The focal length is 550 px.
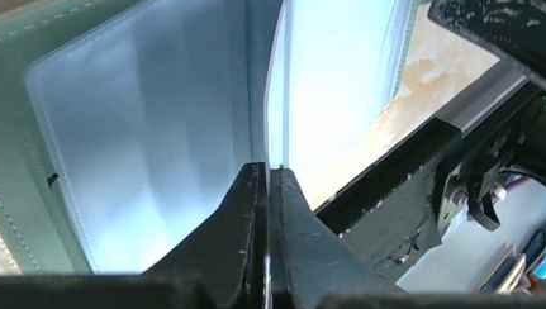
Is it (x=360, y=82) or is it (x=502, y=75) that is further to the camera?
(x=502, y=75)

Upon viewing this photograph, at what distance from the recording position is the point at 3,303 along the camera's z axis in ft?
0.110

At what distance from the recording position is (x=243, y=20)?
146 millimetres

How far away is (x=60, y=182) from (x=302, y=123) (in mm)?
88

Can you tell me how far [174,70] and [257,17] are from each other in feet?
0.092

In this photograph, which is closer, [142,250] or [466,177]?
[142,250]

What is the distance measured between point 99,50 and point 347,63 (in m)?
0.096

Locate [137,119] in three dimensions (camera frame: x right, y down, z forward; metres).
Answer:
(-0.034, -0.009, 0.137)

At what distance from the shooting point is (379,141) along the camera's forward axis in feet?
0.857

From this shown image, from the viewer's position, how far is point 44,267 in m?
0.149

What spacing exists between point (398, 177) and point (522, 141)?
4.58 inches

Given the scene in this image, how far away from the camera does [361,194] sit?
298 millimetres

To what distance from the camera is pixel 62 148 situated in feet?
0.416

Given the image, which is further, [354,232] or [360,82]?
[354,232]

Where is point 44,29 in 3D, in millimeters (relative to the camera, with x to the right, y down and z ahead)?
(-47, -26, 110)

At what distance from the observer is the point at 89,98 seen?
0.406 ft

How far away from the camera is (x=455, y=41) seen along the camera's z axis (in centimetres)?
25.8

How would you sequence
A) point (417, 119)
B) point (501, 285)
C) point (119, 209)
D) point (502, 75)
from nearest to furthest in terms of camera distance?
point (119, 209), point (417, 119), point (502, 75), point (501, 285)

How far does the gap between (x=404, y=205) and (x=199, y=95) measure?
212 mm

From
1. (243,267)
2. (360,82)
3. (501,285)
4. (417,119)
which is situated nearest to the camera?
(243,267)

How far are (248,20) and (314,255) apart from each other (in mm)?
80

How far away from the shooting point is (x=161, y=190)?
6.15 inches

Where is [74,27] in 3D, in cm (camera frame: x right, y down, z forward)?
(-4.2, -2.7, 11.4)
